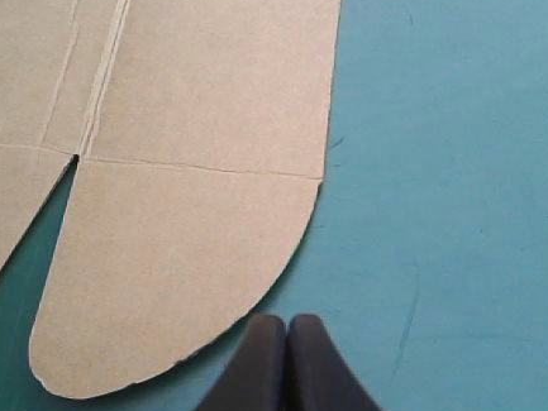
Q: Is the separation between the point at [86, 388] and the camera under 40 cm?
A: yep
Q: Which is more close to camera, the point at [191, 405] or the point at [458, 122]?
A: Closer: the point at [191, 405]
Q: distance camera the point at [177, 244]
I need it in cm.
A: Depth: 23.9 cm.
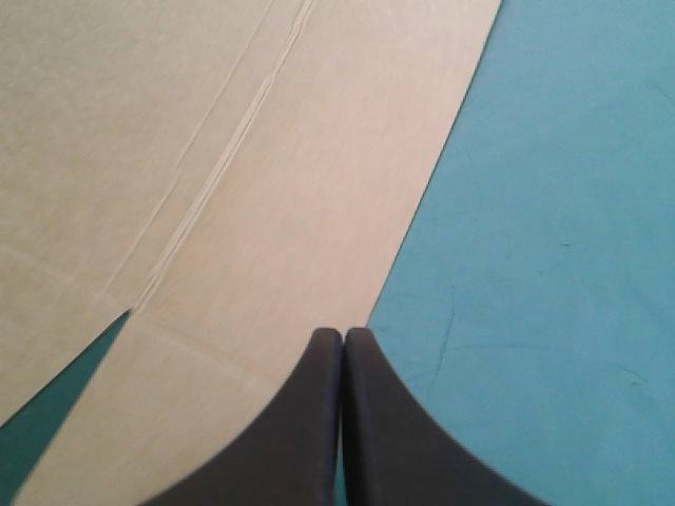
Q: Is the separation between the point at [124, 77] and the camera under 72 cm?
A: yep
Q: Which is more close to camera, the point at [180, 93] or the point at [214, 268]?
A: Closer: the point at [214, 268]
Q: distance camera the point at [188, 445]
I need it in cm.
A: Depth: 21.1 cm.
